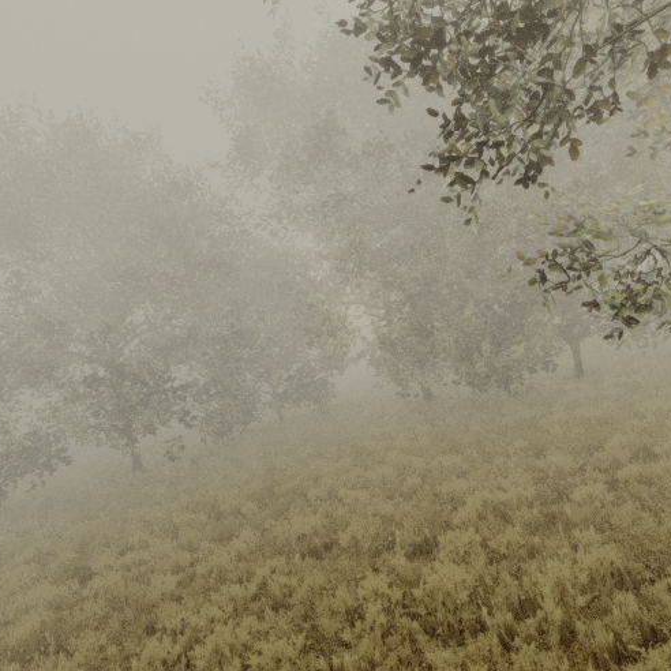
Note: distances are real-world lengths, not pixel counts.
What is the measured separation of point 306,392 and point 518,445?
49.9 feet

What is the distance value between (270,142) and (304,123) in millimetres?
2449

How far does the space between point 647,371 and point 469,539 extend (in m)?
12.5

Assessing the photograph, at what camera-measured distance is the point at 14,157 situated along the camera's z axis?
17.6m

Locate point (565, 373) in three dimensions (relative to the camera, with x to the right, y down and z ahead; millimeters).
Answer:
(11451, 1826, 20988)

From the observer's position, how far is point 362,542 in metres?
7.36

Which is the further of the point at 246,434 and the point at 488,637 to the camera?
the point at 246,434

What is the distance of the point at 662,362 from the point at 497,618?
16303 mm

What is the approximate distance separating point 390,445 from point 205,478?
23.5 ft

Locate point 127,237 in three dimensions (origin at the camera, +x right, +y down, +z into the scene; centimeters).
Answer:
(-876, -422, 1910)

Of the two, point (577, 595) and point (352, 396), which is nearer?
point (577, 595)

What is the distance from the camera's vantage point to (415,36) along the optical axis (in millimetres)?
3636

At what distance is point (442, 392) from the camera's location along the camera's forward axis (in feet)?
73.1

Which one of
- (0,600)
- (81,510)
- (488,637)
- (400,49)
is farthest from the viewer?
(81,510)

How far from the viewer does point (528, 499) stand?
726cm

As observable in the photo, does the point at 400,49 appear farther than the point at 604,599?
No

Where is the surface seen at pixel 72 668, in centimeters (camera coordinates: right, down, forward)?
(-321, 410, 604)

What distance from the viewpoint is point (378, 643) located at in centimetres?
483

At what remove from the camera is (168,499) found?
15.0m

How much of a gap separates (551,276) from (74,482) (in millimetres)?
24201

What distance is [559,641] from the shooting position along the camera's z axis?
472 cm

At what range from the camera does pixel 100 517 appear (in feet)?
47.8

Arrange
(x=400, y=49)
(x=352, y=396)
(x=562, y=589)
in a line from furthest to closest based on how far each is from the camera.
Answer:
(x=352, y=396) → (x=562, y=589) → (x=400, y=49)
